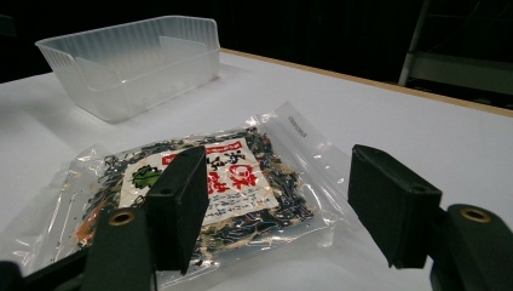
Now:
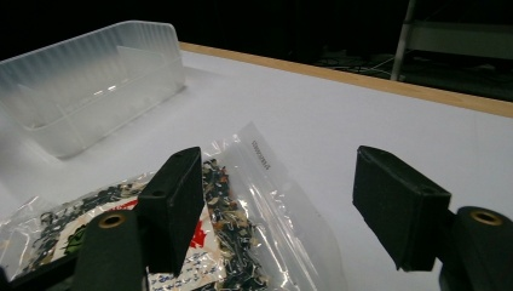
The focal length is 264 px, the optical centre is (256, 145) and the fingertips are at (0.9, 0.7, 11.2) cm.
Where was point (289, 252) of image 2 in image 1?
[330, 193]
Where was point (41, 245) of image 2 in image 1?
[108, 179]
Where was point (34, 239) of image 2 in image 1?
[99, 176]
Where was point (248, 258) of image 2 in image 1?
[296, 195]
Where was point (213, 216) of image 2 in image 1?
[261, 165]
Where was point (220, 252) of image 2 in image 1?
[271, 189]
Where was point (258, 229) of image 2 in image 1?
[301, 176]
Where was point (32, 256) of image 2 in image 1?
[100, 186]
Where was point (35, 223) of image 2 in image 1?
[100, 163]
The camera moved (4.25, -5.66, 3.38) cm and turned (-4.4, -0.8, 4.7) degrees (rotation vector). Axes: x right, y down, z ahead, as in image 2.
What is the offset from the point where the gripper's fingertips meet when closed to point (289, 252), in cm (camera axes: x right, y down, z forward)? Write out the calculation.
Same point in image 1: (330, 193)
Lens distortion: small
Without the rotation = (330, 193) rotated by (4.4, 0.8, -4.7) degrees = (336, 166)
Disparity in y = 166 - 252 = -86 px
Pixels from centre = 166 - 145 = 21 px
Depth = (focal length * move down - pixels from centre * move ahead) / disparity = (264 * (-5.66) - 21 * 3.38) / (-86) = (-1494.24 - 70.98) / (-86) = -1565.22 / (-86) = 18.2 cm
Right of the camera = (x - centre x) * depth / focal length = (289 - 256) * 18.2 / 264 = 2.3 cm
Down from the camera = (y - centre y) * depth / focal length = (252 - 145) * 18.2 / 264 = 7.4 cm
Offset = (right, down, depth) - fingertips = (2.3, 7.4, 18.2) - (0.9, 0.7, 11.2) = (1.4, 6.7, 7.0) cm
Would closing now pinch that exact spot? no
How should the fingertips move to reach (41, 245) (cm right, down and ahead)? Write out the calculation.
Same point in image 1: (108, 179)
Lens distortion: small
Without the rotation = (108, 179) rotated by (4.4, 0.8, -4.7) degrees = (116, 170)
Disparity in x = 116 - 41 = 75 px
Pixels from centre = 116 - 256 = -140 px
Depth = (focal length * move right - pixels from centre * move ahead) / disparity = (264 * 4.25 - (-140) * 3.38) / 75 = (1122 - (-473.2)) / 75 = 1595.2 / 75 = 21.3 cm
Right of the camera: about -17.5 cm
Down from the camera: about 8.1 cm
Offset = (right, down, depth) - fingertips = (-17.5, 8.1, 21.3) - (0.9, 0.7, 11.2) = (-18.4, 7.4, 10.1) cm
Would closing now pinch that exact spot? no
